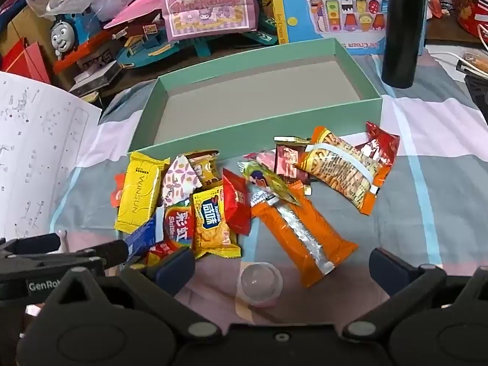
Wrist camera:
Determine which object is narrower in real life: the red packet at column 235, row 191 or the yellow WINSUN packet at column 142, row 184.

The red packet.

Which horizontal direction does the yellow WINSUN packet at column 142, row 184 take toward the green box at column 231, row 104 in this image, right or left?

Right.

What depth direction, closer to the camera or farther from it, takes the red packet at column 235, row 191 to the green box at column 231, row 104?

Farther.

